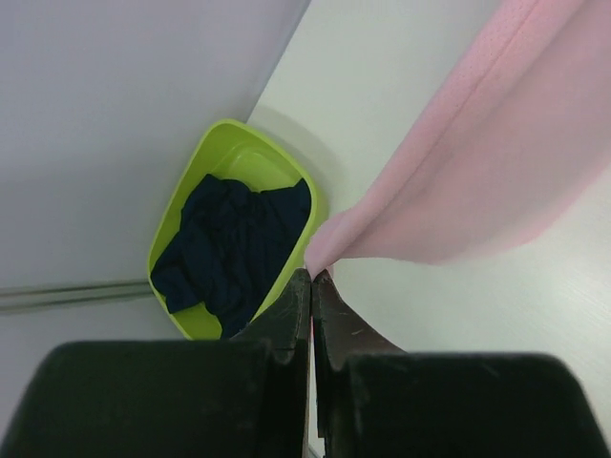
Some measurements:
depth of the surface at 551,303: 424 mm.
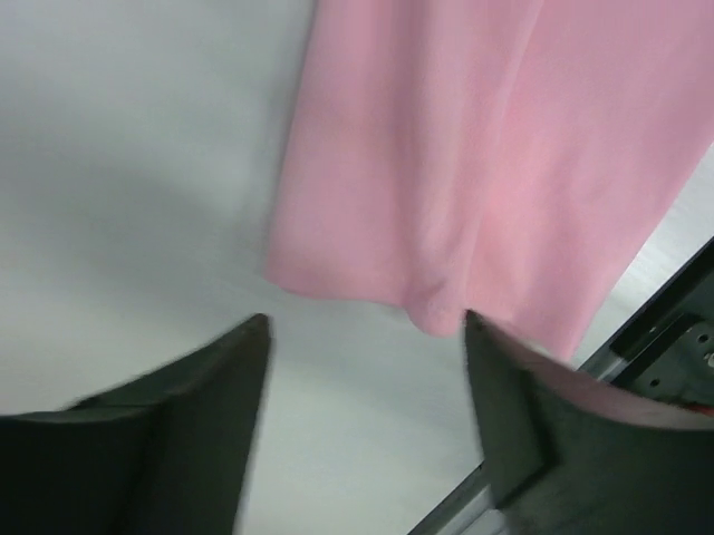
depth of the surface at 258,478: 303 mm.
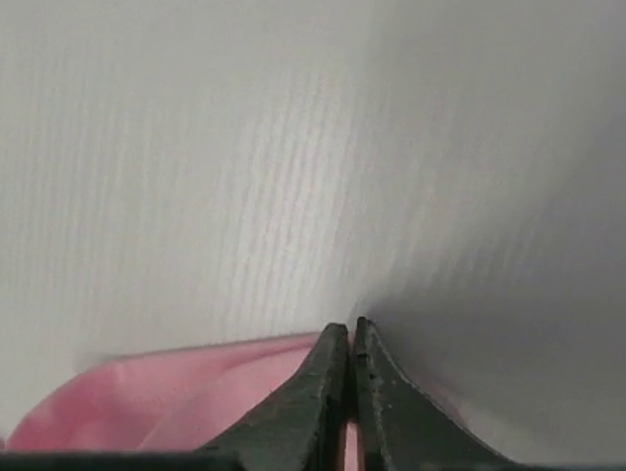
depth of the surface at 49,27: 181 mm.
